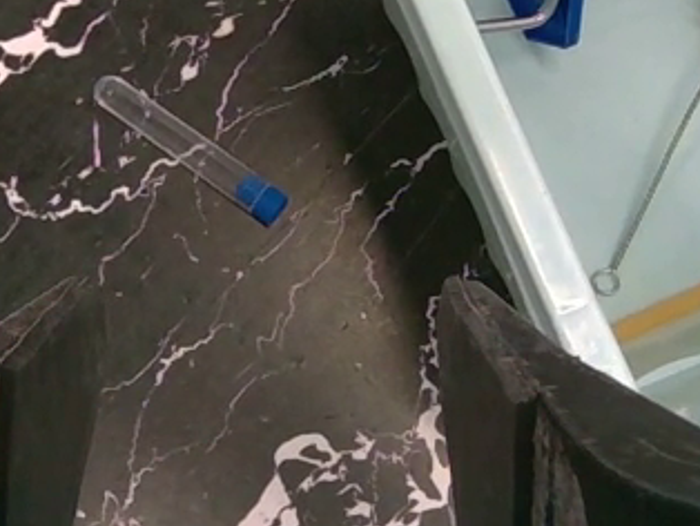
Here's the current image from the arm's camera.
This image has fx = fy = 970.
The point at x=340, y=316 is 0.0 cm above the table.
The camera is 35.7 cm above the table.
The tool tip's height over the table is 20.7 cm.
